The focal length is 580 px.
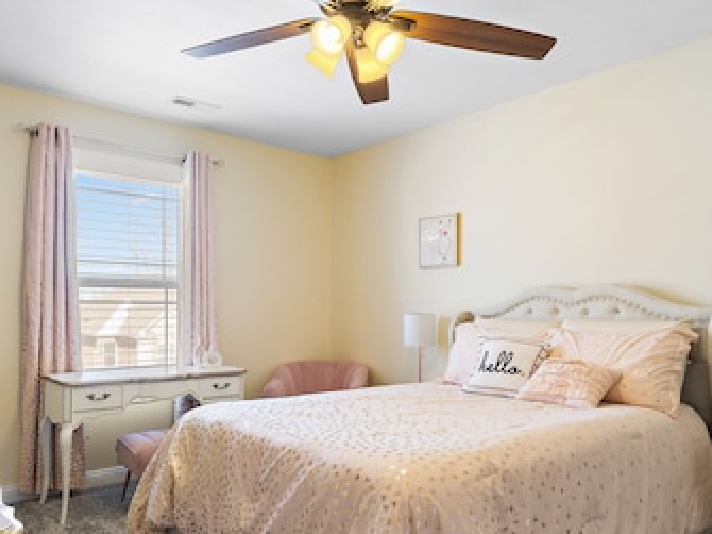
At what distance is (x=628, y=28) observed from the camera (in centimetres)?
290

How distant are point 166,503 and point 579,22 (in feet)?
9.35

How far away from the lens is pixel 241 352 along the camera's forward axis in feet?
15.1

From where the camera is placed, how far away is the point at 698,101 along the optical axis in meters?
3.01

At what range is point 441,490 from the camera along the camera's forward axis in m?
1.55

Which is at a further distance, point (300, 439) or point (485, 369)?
point (485, 369)

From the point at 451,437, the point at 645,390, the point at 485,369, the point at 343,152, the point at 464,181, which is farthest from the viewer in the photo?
the point at 343,152

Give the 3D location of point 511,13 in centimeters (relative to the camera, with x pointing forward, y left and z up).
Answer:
(275, -71, 115)

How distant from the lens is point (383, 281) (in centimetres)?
471

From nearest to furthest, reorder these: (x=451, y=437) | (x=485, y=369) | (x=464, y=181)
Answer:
(x=451, y=437), (x=485, y=369), (x=464, y=181)

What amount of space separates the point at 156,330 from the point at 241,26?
2306mm

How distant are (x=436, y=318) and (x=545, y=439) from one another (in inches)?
86.5

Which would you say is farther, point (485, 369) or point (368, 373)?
point (368, 373)

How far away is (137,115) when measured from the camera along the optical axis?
4217mm

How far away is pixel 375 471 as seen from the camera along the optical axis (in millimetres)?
1614

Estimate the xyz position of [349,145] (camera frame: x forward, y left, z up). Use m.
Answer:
(4.91, 0.05, 0.98)

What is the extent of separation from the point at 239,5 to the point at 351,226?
100 inches

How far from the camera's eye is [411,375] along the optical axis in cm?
440

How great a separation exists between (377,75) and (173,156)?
7.91 feet

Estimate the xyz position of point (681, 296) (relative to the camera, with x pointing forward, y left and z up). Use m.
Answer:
(3.01, -1.70, -0.16)

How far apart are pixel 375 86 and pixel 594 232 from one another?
5.55 feet

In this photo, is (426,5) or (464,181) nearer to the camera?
(426,5)

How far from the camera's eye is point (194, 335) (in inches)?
168
